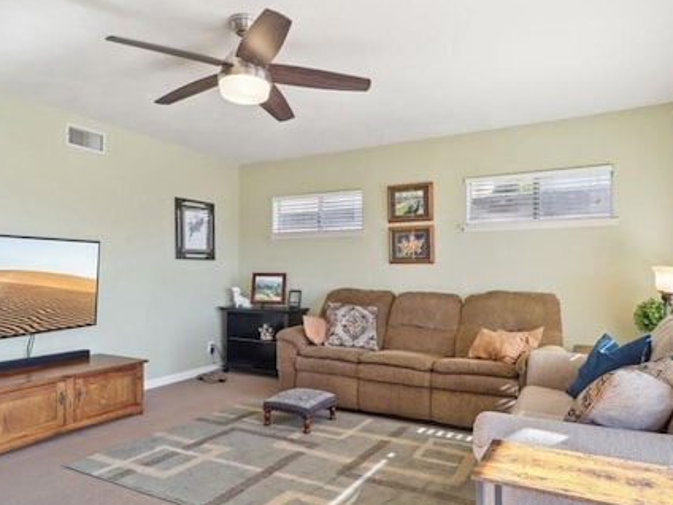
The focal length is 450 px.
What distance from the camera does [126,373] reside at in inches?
146

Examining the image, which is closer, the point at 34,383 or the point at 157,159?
the point at 34,383

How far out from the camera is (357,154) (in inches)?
204

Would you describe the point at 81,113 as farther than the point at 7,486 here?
Yes

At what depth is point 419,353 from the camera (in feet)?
13.7

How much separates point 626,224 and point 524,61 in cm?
184

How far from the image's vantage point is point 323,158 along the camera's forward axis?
17.7 feet

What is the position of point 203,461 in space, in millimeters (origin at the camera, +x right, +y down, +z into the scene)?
(-846, 1338, 2806)

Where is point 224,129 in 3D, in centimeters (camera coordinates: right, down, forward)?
(-109, -119, 450)

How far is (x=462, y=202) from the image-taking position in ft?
15.0

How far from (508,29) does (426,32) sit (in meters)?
0.47

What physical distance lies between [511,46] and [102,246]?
3.80 meters

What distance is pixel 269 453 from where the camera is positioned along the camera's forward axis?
9.60ft

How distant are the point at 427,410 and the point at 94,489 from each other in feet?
7.82

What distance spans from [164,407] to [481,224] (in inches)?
135

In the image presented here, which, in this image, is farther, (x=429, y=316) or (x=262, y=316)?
(x=262, y=316)

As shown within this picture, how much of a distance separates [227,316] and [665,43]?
15.6 ft

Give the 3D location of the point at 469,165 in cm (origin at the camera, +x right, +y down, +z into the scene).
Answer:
(133, -85, 456)

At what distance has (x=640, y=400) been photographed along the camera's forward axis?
154 cm

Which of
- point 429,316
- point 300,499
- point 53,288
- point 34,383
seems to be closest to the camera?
point 300,499

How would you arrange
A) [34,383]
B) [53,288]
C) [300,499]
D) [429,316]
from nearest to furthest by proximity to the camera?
[300,499] < [34,383] < [53,288] < [429,316]

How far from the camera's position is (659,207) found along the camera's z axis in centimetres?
381

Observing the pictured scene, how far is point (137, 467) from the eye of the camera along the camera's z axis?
8.91ft
